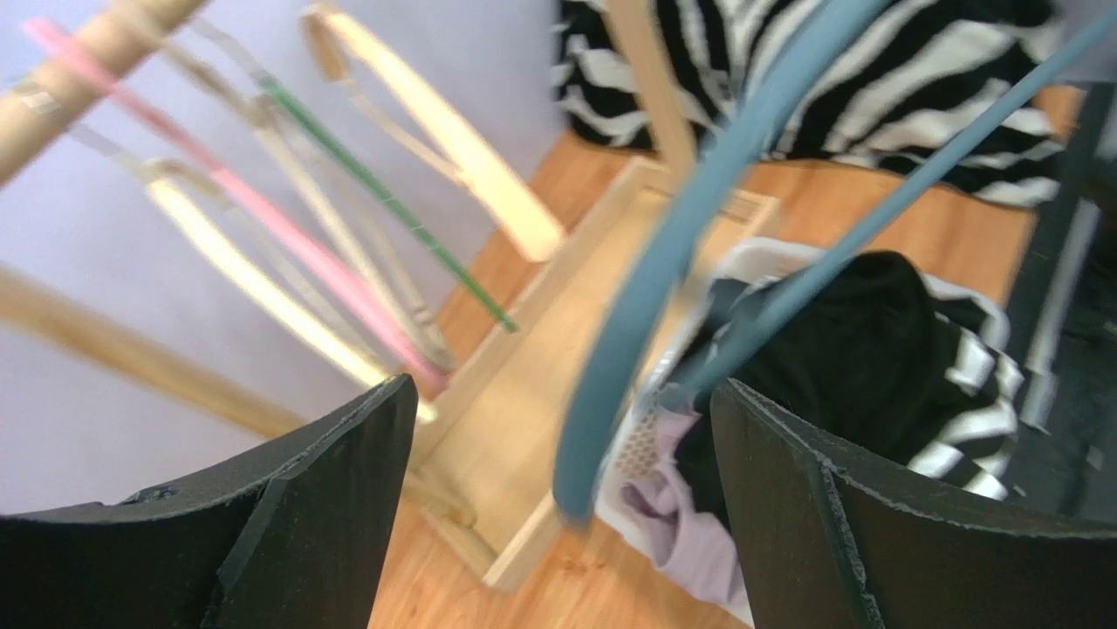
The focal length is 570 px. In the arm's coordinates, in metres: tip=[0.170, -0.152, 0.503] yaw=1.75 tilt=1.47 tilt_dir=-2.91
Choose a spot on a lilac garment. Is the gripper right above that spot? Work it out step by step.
Lilac garment: at (692, 544)
Going straight down, the gripper lands at: (777, 607)
Error right in the picture ≈ -0.045 m
Error up in the picture ≈ 0.034 m
Picture right, in the arm's axes = (cos(yaw), sin(yaw)) = (cos(1.75), sin(1.75)) = (-0.178, 0.984)
Picture up, in the arm's axes = (-sin(yaw), cos(yaw)) = (-0.984, -0.178)
Move = error right × picture right + error up × picture up = -0.045 × (-0.178, 0.984) + 0.034 × (-0.984, -0.178) = (-0.025, -0.050) m
New position = tip + move = (0.170, -0.152) + (-0.025, -0.050) = (0.145, -0.202) m
Distance to move = √((-0.025)² + (-0.050)²) = 0.056 m
Lined up (within 0.02 m)? 0.056 ≥ 0.02, so no
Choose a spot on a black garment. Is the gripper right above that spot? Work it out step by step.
Black garment: at (851, 368)
Going straight down, the gripper lands at: (777, 607)
Error right in the picture ≈ 0.105 m
Error up in the picture ≈ 0.159 m
Picture right, in the arm's axes = (cos(yaw), sin(yaw)) = (cos(1.75), sin(1.75)) = (-0.178, 0.984)
Picture up, in the arm's axes = (-sin(yaw), cos(yaw)) = (-0.984, -0.178)
Move = error right × picture right + error up × picture up = 0.105 × (-0.178, 0.984) + 0.159 × (-0.984, -0.178) = (-0.175, 0.075) m
New position = tip + move = (0.170, -0.152) + (-0.175, 0.075) = (-0.005, -0.077) m
Distance to move = √((-0.175)² + 0.075²) = 0.190 m
Lined up (within 0.02 m)? 0.190 ≥ 0.02, so no
